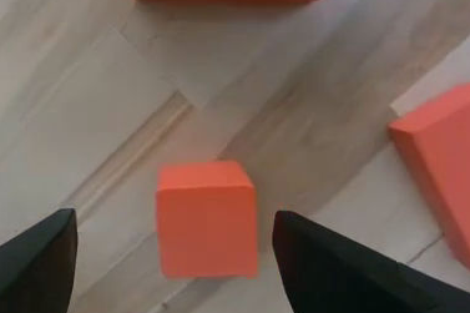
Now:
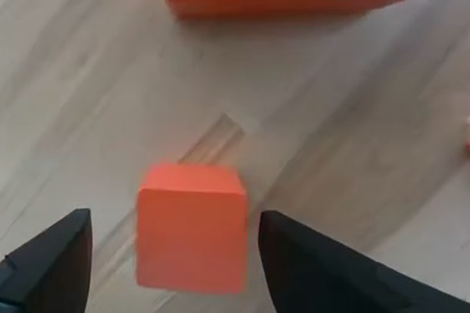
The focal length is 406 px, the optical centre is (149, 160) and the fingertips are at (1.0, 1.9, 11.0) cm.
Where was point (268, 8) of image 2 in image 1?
out of view
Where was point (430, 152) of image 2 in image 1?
[357, 133]
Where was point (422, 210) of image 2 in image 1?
[349, 185]
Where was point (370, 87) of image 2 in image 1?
[307, 73]
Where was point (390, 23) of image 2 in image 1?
[326, 15]
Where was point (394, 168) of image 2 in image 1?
[326, 147]
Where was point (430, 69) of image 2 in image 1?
[359, 59]
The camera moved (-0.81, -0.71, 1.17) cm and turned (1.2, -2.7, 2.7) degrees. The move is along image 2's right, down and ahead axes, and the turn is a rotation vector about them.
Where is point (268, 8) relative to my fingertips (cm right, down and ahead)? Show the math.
In image 1: out of view, so can't triangulate
Depth ≈ 10.8 cm
Right of the camera = (x − centre x) × depth ÷ focal length = (268 − 149) × 10.8 ÷ 406 = 3.2 cm
Down from the camera = (y − centre y) × depth ÷ focal length = (8 − 160) × 10.8 ÷ 406 = -4.0 cm
From the fingertips = (right, down, depth) − fingertips = (3.2, -4.0, 10.8) − (1.0, 1.9, 11.0) = (2.2, -5.9, -0.2) cm
Between the fingers? no
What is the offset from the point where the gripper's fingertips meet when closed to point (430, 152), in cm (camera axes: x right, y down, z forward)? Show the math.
In image 1: (357, 133)
Lens distortion: small
Without the rotation = (357, 133) rotated by (-1.2, 2.7, -2.7) degrees = (380, 130)
Shift in x = 380 − 430 = -50 px
Pixels from centre = 380 − 149 = 231 px
Depth = (focal length × move right − pixels from centre × move ahead) ÷ shift = (406 × (-0.81) − 231 × 1.17) ÷ (-50) = (-328.86 − 270.27) ÷ (-50) = -599.13 ÷ (-50) = 12.0 cm
Right of the camera = (x − centre x) × depth ÷ focal length = (430 − 149) × 12.0 ÷ 406 = 8.3 cm
Down from the camera = (y − centre y) × depth ÷ focal length = (152 − 160) × 12.0 ÷ 406 = -0.2 cm
From the fingertips = (right, down, depth) − fingertips = (8.3, -0.2, 12.0) − (1.0, 1.9, 11.0) = (7.3, -2.1, 1.0) cm
Between the fingers? no
